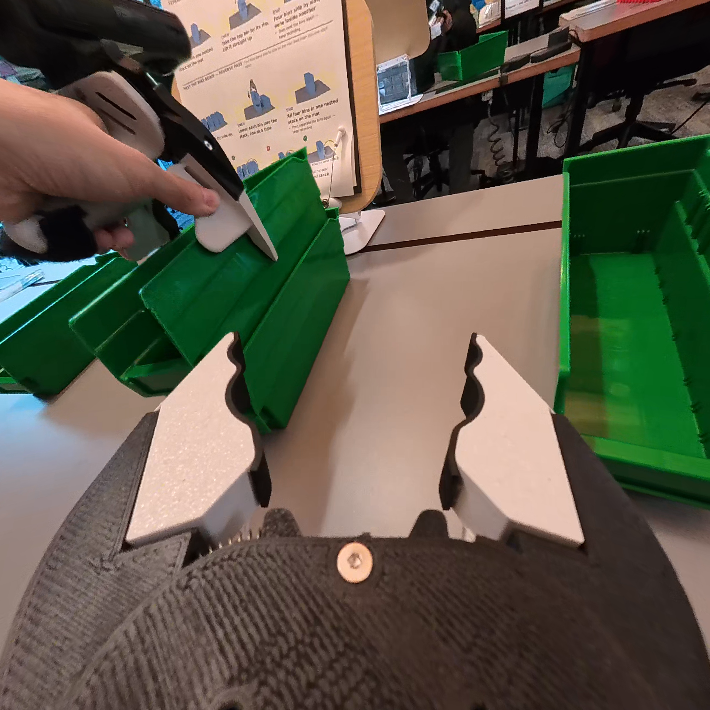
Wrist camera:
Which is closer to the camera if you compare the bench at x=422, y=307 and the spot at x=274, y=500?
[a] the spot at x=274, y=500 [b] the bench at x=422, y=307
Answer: a
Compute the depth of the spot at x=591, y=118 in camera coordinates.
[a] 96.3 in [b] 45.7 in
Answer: a
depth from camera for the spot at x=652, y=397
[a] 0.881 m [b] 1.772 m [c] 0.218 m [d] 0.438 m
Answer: c
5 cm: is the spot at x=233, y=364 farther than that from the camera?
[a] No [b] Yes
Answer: b
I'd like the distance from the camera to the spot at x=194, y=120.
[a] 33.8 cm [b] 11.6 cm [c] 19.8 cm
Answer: c
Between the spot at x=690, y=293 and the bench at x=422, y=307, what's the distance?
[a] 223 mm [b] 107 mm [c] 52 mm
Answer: a
